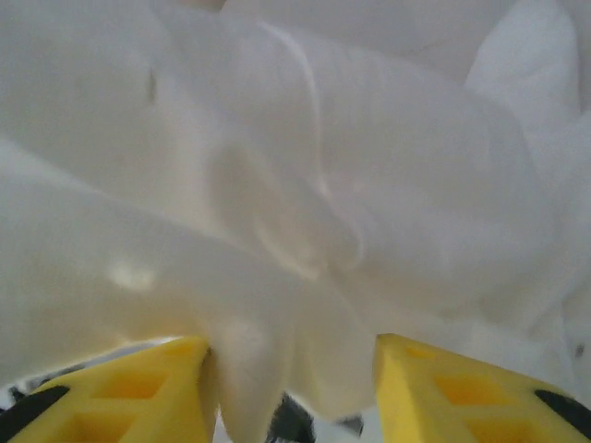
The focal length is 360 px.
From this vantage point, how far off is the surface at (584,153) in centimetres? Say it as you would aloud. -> nineteen centimetres
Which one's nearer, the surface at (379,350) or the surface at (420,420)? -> the surface at (420,420)
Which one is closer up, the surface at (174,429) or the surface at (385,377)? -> the surface at (174,429)
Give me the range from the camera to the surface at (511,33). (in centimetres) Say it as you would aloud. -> twenty-five centimetres
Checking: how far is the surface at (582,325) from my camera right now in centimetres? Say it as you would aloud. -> sixteen centimetres
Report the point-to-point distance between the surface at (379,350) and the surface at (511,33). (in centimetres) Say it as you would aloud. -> twenty-six centimetres
